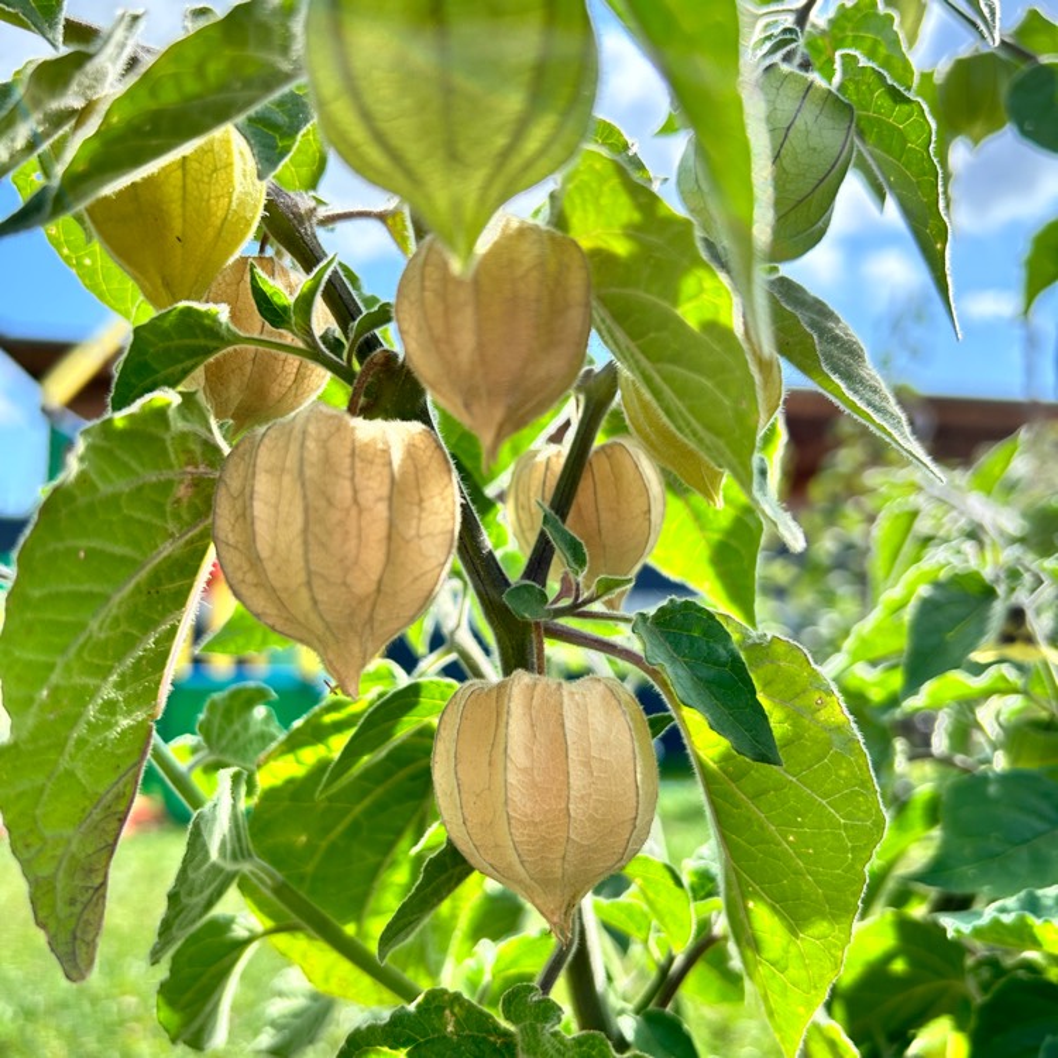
| breadth of the tan husk at (337, 531) | 1.4 inches |
| depth order the leaf stem at (573, 464) vs the green stem at (287, 889) - farther | the green stem |
| width of the green stem at (287, 889) | 0.2 inches |
| 3D dist the green stem at (287, 889) to the leaf stem at (573, 464) | 4.3 inches |
